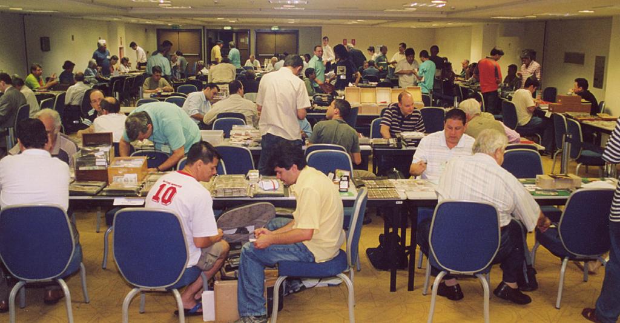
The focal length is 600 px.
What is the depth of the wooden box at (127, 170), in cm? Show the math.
Edge pixels: (107, 170), (147, 170)
True size: about 30.2 cm
Size in the image = 147 - 107 = 40 px
Distance = focal length * true size / size in the image = 600 * 30.2 / 40 = 453.0 cm
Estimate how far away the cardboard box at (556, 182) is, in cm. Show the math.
Edge pixels: (535, 182), (582, 181)
True size: about 35.5 cm
Size in the image = sqrt((582 - 535)^2 + (182 - 181)^2) = 47 px
Distance = focal length * true size / size in the image = 600 * 35.5 / 47 = 453.2 cm
